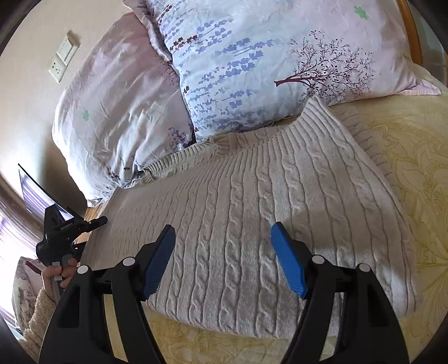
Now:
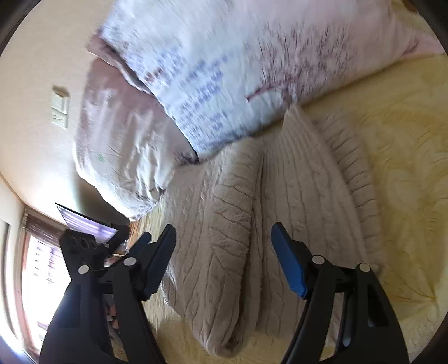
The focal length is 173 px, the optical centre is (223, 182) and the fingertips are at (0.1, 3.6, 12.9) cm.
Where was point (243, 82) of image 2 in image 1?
[278, 67]
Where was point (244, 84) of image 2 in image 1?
[278, 69]
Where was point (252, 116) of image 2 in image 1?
[275, 101]
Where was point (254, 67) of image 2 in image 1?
[293, 58]
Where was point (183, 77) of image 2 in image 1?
[221, 47]
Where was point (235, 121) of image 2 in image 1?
[257, 101]
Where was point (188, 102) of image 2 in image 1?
[213, 73]
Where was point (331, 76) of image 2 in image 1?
[350, 86]
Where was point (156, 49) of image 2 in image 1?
[202, 18]
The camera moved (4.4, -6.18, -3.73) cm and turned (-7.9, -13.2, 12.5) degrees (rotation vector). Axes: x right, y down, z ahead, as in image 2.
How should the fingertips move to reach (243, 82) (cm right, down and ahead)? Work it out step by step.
Match in image 1: (278, 67)
Lens distortion: too large to triangulate
Depth ≈ 16.6 cm
Right of the camera ≈ 2.1 cm
Down from the camera ≈ -10.9 cm
Offset = (right, down, depth) - fingertips = (2.1, -10.9, 16.6) - (0.1, 3.6, 12.9) = (2.0, -14.5, 3.7) cm
Between the fingers? no
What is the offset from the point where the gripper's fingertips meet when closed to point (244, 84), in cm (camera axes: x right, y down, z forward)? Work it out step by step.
Match in image 1: (278, 69)
Lens distortion: too large to triangulate
Depth ≈ 16.8 cm
Right of the camera ≈ 2.3 cm
Down from the camera ≈ -10.7 cm
Offset = (right, down, depth) - fingertips = (2.3, -10.7, 16.8) - (0.1, 3.6, 12.9) = (2.2, -14.3, 3.9) cm
Between the fingers? no
